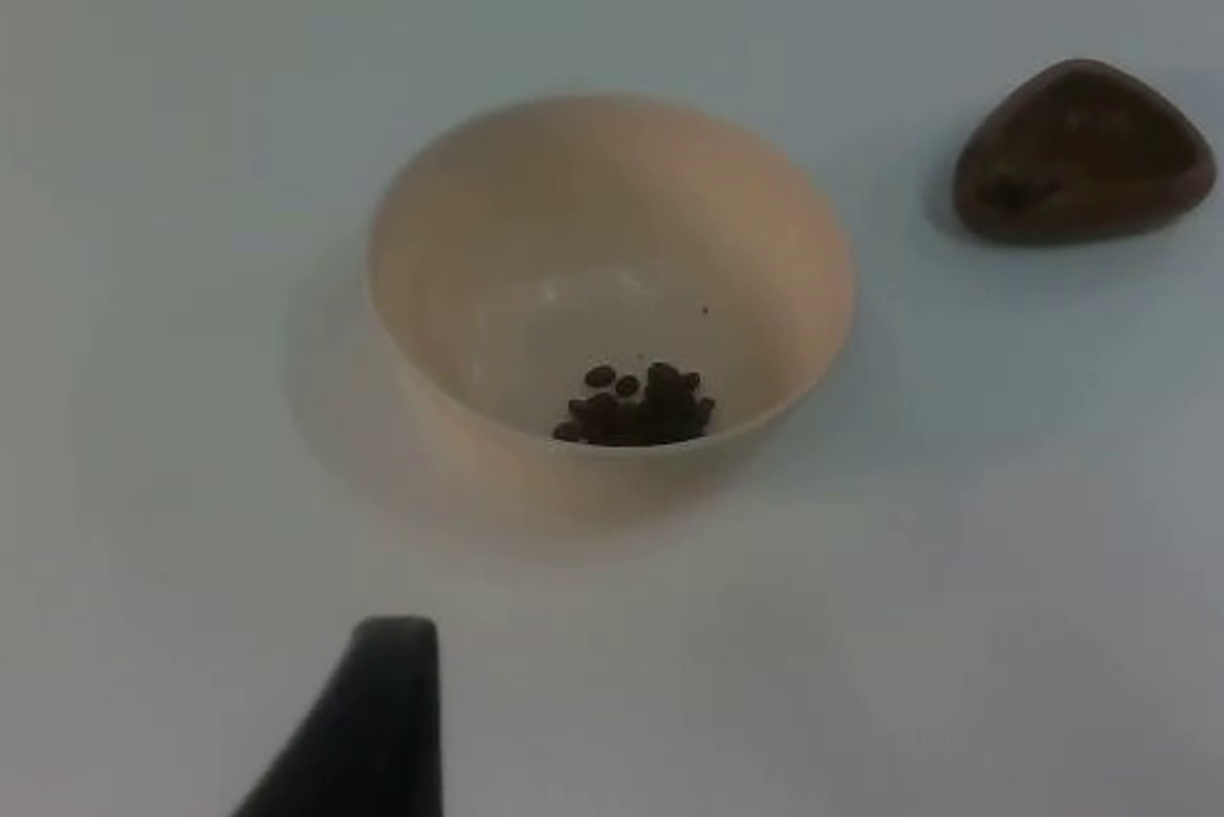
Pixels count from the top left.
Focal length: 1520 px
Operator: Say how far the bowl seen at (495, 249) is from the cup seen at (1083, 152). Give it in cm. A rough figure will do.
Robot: 23 centimeters or so.
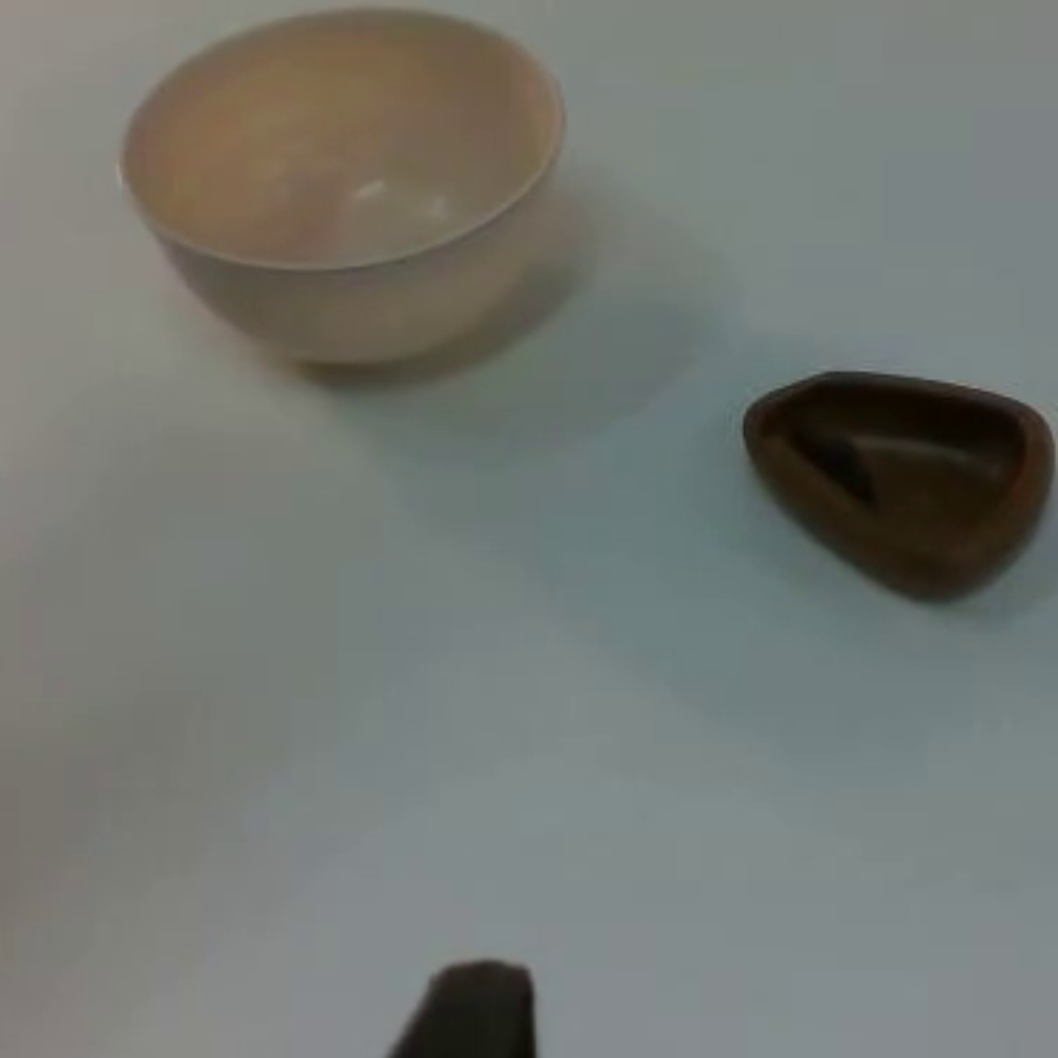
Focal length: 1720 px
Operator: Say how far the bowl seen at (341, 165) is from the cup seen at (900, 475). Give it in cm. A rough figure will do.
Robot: 24 centimeters or so.
